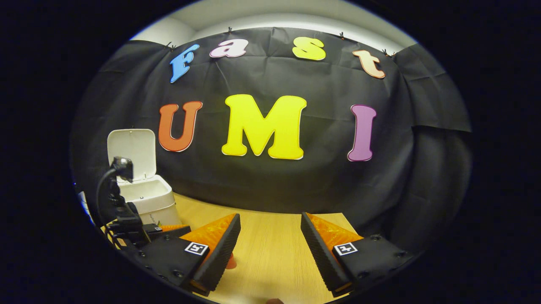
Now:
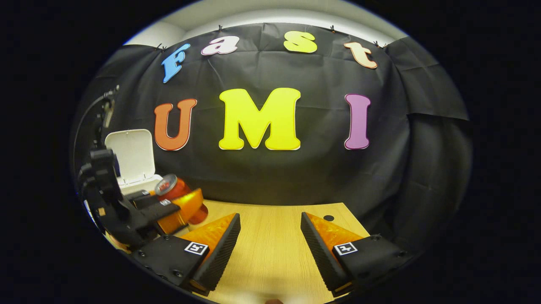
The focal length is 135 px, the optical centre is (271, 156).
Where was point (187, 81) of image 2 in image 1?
[193, 82]
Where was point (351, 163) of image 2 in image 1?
[353, 174]
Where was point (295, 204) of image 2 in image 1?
[294, 212]
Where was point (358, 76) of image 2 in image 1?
[365, 86]
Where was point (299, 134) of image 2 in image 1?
[303, 143]
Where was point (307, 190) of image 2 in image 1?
[307, 199]
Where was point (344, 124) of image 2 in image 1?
[348, 135]
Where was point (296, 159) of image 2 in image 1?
[299, 168]
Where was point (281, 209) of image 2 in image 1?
[280, 217]
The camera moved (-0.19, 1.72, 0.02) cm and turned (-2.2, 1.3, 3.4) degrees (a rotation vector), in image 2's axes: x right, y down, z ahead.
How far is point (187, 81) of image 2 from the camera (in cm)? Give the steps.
In image 1: (193, 82)
Lens distortion: too large to triangulate
Estimated depth ≈ 54.4 cm
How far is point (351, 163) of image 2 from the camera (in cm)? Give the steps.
In image 1: (353, 174)
Lens distortion: too large to triangulate
Estimated depth ≈ 61.8 cm
